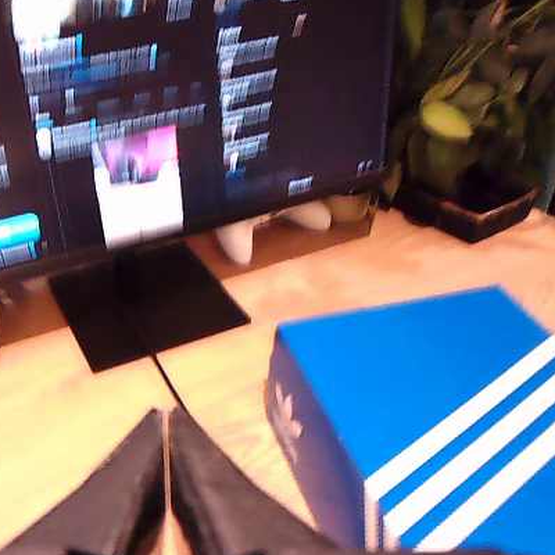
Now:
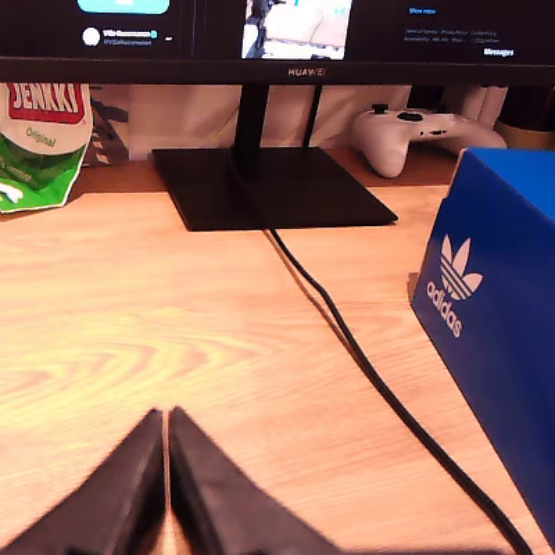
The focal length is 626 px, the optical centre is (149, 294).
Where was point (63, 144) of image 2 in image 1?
out of view
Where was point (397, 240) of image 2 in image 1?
[253, 341]
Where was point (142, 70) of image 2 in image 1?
[28, 270]
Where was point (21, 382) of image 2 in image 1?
out of view
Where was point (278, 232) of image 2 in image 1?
[161, 360]
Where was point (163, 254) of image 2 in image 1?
[78, 409]
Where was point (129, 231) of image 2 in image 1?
[46, 388]
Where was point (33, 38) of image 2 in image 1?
out of view
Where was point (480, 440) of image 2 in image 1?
hidden
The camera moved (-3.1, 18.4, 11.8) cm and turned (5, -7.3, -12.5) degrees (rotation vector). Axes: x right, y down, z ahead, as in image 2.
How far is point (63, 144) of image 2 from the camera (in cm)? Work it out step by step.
In image 1: out of view, so can't triangulate
Estimated depth ≈ 55.0 cm
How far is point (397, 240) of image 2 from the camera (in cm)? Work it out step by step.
In image 1: (253, 341)
Lens distortion: small
Without the rotation = (253, 341) rotated by (-5, 7.3, 12.5) degrees = (319, 430)
Shift in y = 430 - 240 = 190 px
Pixels from centre = 430 - 294 = 136 px
Depth = (focal length * move down - pixels from centre * move ahead) / shift = (626 * 18.4 - 136 * 11.8) / 190 = (11518.4 - 1604.8) / 190 = 9913.6 / 190 = 52.2 cm
